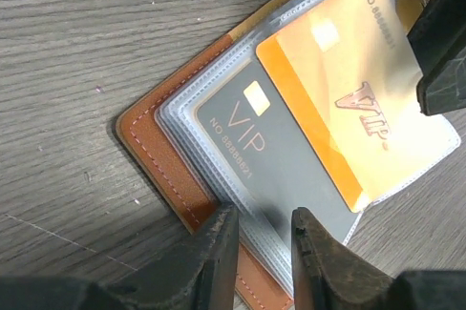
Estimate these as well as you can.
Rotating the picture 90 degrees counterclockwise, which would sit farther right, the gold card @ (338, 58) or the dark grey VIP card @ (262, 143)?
the dark grey VIP card
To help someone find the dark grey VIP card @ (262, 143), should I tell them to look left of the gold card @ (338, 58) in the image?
yes
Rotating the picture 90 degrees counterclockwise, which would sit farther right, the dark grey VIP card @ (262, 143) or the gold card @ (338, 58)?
the dark grey VIP card
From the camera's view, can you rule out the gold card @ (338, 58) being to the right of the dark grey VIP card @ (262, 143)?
no
